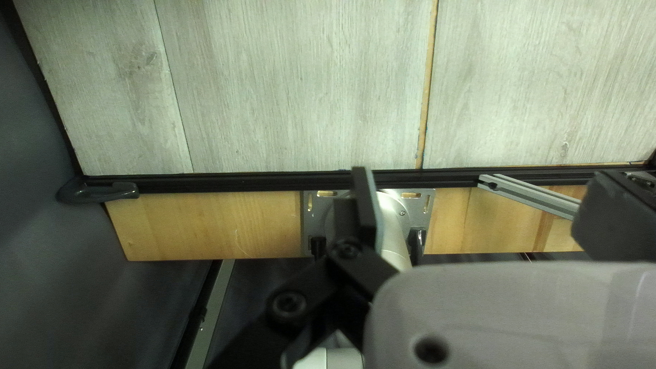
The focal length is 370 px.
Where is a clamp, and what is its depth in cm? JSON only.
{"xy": [110, 193], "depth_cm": 49.4}
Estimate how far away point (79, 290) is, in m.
0.488
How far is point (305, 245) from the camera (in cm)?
56.7
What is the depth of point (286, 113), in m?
0.467
